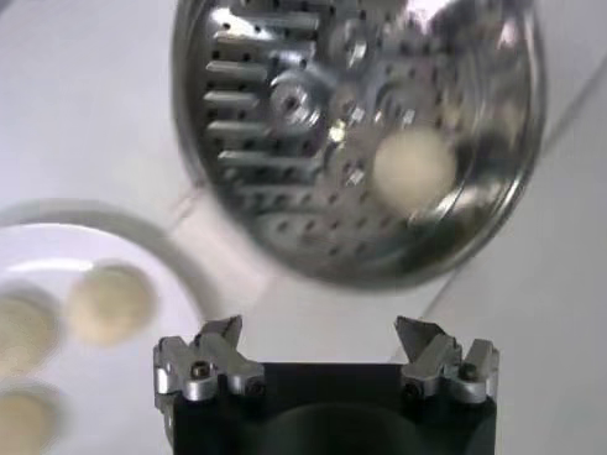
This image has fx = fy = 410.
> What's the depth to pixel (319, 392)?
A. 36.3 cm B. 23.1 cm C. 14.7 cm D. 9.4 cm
C
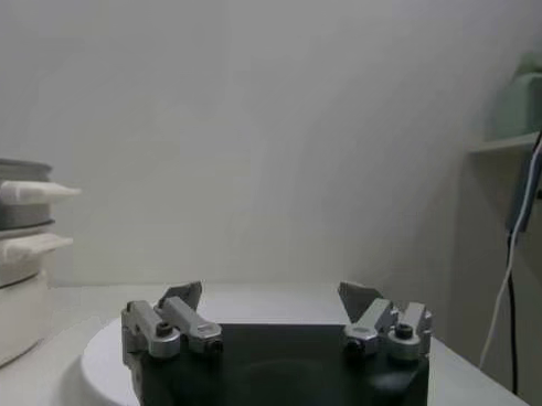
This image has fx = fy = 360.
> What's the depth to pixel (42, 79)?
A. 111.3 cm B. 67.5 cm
B
